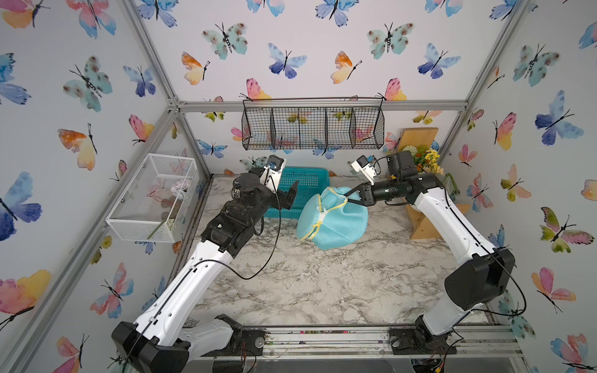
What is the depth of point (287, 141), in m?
1.126
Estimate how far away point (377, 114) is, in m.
0.961
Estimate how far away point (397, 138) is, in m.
1.095
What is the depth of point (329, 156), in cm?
117.5
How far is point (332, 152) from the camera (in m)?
1.157
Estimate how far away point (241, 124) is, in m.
0.902
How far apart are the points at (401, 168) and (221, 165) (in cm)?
92.9
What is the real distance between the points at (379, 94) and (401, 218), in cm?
54.4
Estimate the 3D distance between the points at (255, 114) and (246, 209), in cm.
59.4
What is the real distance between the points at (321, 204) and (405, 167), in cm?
27.0
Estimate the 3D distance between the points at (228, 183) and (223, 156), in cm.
14.1
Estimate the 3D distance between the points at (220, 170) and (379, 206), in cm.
83.3
